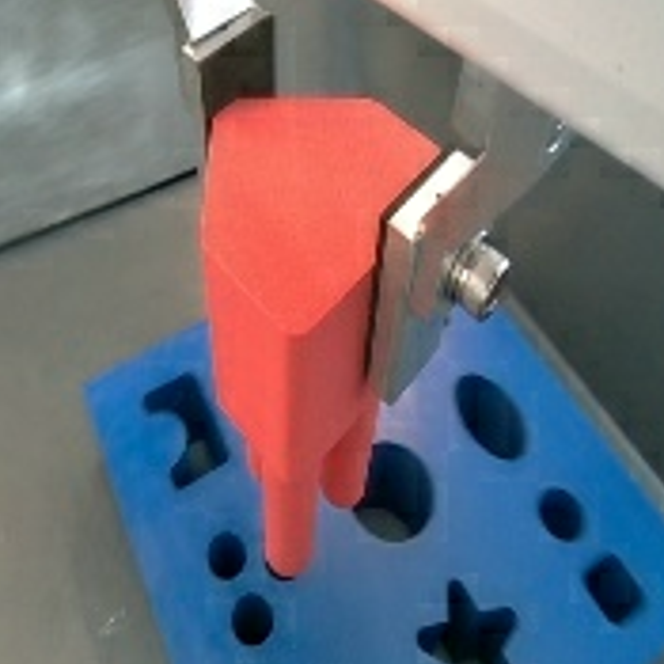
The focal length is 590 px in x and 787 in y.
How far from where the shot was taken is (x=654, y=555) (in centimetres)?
28.4

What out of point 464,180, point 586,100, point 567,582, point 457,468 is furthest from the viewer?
point 457,468

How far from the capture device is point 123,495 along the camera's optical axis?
27.7cm

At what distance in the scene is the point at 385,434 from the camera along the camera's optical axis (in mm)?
307

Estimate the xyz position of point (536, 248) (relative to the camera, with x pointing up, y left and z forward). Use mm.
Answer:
(42, -138, 417)

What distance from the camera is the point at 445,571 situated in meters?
0.272

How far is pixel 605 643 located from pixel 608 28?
0.247 meters

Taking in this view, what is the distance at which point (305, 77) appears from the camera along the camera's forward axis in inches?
20.87

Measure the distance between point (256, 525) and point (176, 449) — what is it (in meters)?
0.052

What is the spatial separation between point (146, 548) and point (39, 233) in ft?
0.850

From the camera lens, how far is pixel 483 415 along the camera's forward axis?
34.6 cm

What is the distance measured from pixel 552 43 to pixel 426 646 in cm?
23.8

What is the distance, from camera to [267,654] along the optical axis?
0.244 m

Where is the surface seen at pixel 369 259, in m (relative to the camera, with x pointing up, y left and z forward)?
(0.010, -0.007, 0.115)

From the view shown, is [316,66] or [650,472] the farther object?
[316,66]

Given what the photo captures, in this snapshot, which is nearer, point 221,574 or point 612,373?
point 221,574

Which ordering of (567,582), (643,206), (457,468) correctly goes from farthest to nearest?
1. (643,206)
2. (457,468)
3. (567,582)

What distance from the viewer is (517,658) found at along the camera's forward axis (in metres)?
0.253

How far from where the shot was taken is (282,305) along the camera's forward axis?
11.0 centimetres

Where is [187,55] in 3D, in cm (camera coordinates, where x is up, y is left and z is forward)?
(4.7, 3.3, 13.6)

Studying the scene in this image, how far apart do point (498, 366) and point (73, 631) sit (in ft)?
0.831

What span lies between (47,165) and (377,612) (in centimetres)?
35.2

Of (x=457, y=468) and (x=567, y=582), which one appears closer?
(x=567, y=582)
